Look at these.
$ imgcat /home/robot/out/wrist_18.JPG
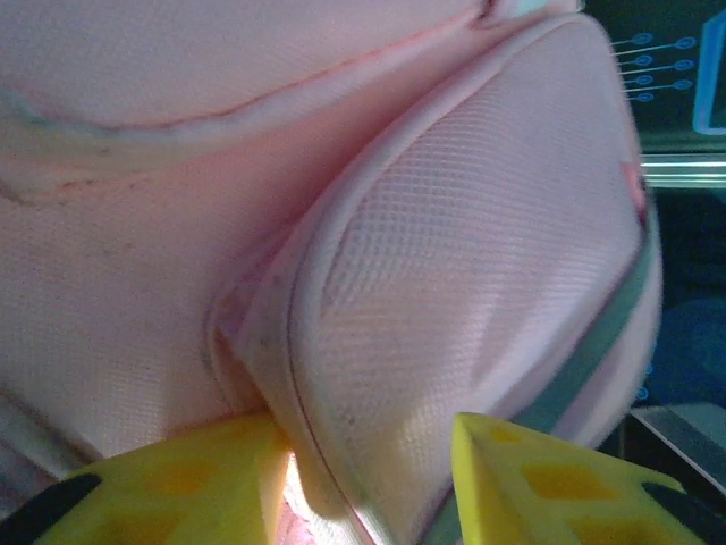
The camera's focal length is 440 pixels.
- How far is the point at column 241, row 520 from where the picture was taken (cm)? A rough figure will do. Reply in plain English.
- The distance from the camera to the point at column 241, row 520 comes out to 6 centimeters.
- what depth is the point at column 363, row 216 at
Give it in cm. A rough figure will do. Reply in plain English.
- Looking through the camera, the point at column 363, row 216 is about 8 centimeters away.
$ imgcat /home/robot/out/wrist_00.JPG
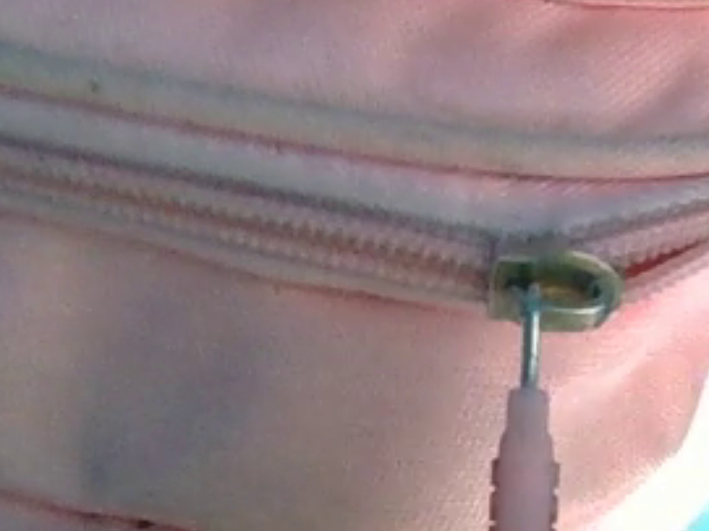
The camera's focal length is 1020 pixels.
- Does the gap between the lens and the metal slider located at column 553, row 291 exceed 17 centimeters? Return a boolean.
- False
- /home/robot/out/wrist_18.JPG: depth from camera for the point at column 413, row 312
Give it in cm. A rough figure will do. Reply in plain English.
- The point at column 413, row 312 lies at roughly 9 centimeters from the camera.
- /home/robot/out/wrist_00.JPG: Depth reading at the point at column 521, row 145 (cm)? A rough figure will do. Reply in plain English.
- The camera is separated from the point at column 521, row 145 by 11 centimeters.
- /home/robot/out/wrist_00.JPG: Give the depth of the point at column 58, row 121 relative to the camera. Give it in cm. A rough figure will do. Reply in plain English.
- Seen from the camera, the point at column 58, row 121 lies at a depth of 11 centimeters.
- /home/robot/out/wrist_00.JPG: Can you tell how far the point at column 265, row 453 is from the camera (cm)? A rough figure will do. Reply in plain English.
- Looking through the camera, the point at column 265, row 453 is about 13 centimeters away.
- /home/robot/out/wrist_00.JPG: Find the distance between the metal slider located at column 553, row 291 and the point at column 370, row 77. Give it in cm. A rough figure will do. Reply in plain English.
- The metal slider located at column 553, row 291 and the point at column 370, row 77 sit about 3 centimeters from each other.
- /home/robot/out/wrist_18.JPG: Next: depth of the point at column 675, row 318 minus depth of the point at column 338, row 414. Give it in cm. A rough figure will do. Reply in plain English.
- Taking the point at column 338, row 414 as the reference, the point at column 675, row 318 is farther away by 56 centimeters.
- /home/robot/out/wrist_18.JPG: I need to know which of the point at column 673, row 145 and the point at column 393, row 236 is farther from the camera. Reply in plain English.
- Checking the point at column 673, row 145 against the point at column 393, row 236, the farther from the camera turns out to be the point at column 673, row 145.
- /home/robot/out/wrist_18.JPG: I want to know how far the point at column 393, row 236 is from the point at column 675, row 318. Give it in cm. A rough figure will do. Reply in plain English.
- The direct distance between the point at column 393, row 236 and the point at column 675, row 318 works out to 73 centimeters.
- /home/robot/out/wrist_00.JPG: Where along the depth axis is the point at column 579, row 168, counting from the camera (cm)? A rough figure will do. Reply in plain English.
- The scene depth at the point at column 579, row 168 is 11 centimeters.
